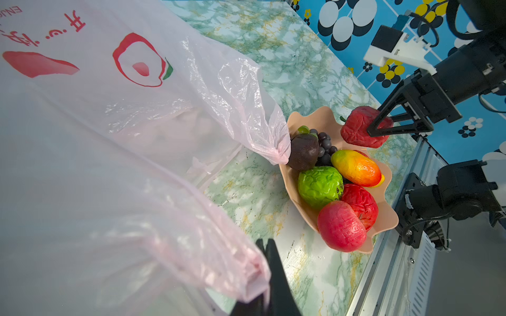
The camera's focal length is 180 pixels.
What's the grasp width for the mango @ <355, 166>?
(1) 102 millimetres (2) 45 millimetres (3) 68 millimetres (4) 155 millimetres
(2) 45 millimetres
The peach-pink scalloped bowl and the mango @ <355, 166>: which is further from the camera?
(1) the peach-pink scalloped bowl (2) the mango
(1) the peach-pink scalloped bowl
